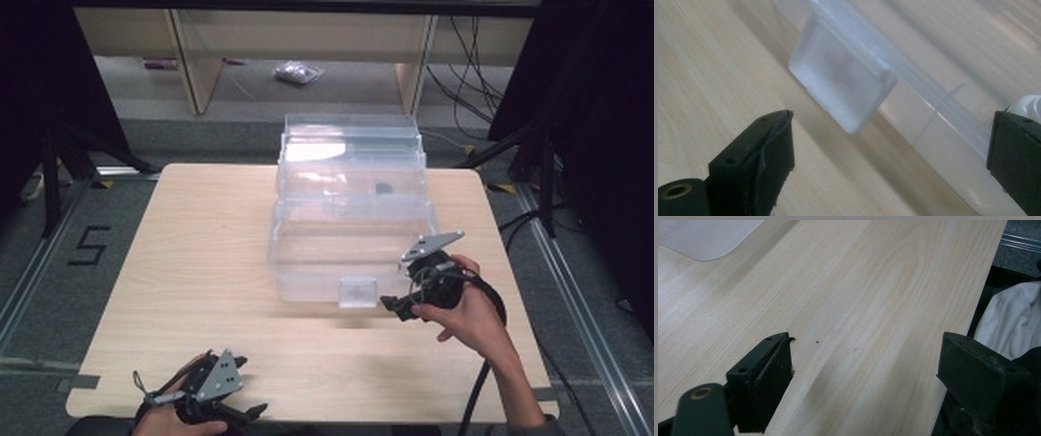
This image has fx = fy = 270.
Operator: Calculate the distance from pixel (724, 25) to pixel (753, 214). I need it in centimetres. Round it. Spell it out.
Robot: twenty-five centimetres
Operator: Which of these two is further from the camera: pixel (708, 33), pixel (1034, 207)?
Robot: pixel (708, 33)
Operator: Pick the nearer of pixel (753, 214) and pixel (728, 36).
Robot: pixel (753, 214)
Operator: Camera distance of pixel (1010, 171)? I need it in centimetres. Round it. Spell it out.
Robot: eight centimetres
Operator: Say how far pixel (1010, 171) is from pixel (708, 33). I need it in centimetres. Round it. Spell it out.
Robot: twenty-eight centimetres
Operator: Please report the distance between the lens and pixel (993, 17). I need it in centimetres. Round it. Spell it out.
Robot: twenty-six centimetres
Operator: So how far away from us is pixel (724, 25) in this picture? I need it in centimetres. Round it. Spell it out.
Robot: twenty-seven centimetres
